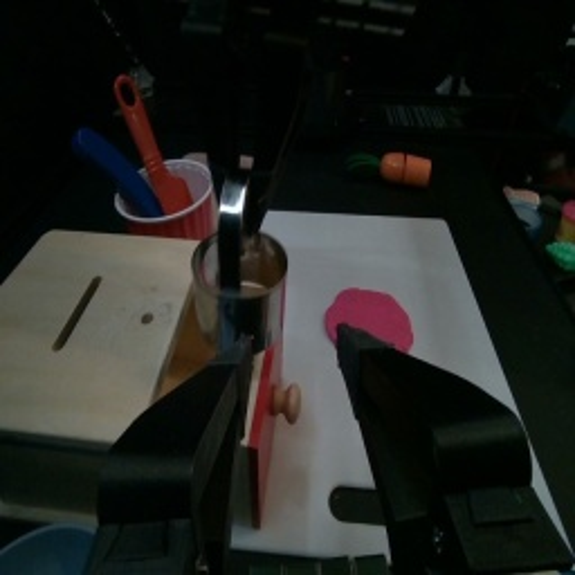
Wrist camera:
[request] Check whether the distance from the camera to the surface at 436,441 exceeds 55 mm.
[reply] yes
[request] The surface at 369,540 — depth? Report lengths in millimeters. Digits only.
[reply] 255
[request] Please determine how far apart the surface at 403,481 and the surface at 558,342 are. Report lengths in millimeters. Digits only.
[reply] 386
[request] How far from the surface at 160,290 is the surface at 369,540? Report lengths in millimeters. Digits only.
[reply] 205
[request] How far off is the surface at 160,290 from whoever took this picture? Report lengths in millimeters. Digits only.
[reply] 255
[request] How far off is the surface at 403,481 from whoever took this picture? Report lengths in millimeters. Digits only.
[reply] 106
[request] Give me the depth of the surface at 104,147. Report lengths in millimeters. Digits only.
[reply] 313
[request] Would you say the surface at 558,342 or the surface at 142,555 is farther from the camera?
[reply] surface at 558,342
